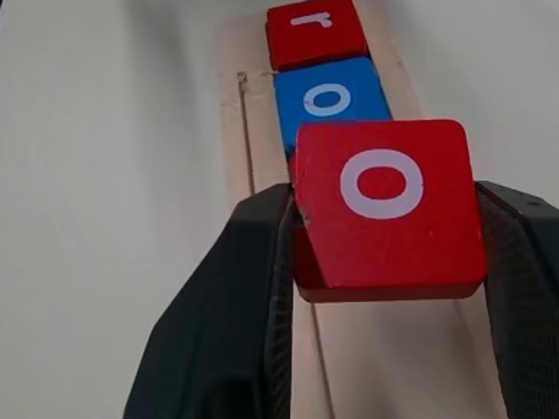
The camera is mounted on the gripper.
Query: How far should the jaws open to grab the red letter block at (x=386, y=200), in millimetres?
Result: 29
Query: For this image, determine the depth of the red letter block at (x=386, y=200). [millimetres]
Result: 97
